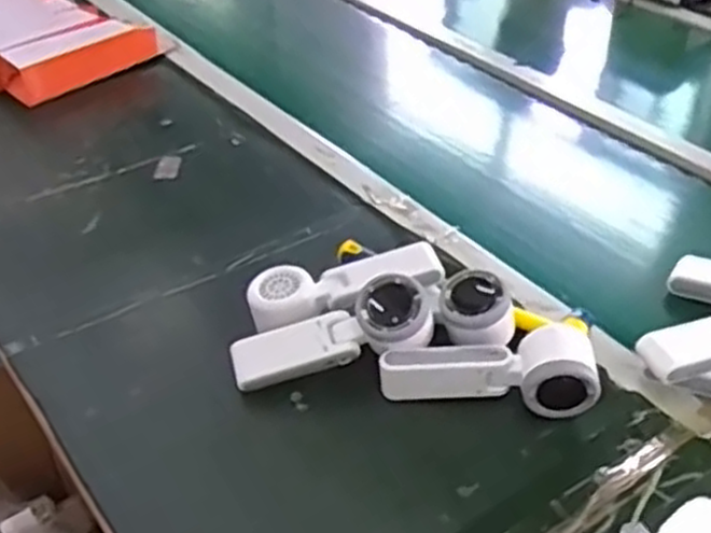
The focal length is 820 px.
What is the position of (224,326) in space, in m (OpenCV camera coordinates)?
(-0.117, 0.055, 0.731)

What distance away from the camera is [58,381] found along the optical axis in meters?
0.68

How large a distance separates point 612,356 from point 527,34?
5.523 ft

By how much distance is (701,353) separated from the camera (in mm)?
652

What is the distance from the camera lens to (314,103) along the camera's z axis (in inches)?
69.34

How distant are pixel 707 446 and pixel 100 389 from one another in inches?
18.93

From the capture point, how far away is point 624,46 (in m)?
1.44

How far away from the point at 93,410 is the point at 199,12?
1.20m

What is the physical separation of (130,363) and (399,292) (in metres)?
0.24

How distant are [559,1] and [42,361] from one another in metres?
1.81

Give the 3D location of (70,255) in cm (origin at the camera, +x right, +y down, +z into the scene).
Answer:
(-29.3, -1.0, 84.0)

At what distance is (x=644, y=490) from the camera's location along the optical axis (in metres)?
0.58

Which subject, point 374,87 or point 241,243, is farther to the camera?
point 374,87

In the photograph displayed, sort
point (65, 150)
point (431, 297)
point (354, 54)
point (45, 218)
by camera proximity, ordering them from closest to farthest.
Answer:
1. point (431, 297)
2. point (45, 218)
3. point (65, 150)
4. point (354, 54)

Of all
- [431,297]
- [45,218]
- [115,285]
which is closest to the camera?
[431,297]

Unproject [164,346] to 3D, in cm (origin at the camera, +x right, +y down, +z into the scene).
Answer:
(-17.0, 7.1, 72.1)

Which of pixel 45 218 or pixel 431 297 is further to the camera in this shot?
pixel 45 218

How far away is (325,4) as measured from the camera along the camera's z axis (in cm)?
167.4

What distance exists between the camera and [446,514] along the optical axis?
58.6cm

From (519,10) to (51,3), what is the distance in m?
1.25

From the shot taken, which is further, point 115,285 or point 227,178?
point 227,178

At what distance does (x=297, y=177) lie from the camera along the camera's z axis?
3.131 feet

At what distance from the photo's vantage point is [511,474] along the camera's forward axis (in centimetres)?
60.9
